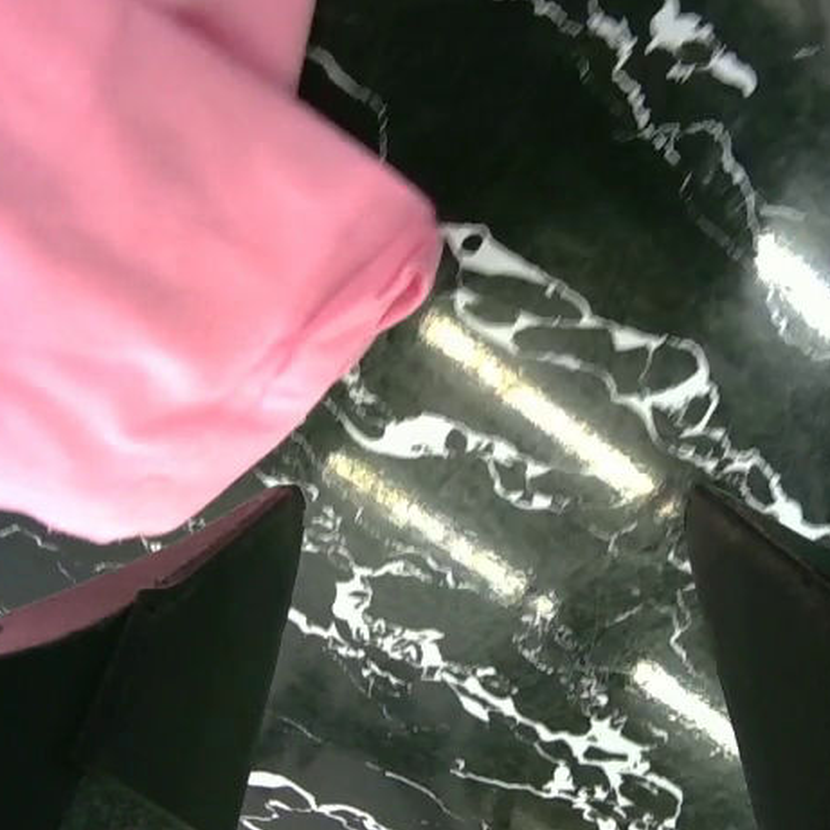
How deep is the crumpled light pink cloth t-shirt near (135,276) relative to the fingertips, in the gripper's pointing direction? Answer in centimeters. 4 cm.
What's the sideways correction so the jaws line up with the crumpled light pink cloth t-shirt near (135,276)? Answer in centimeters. 8 cm to the left.
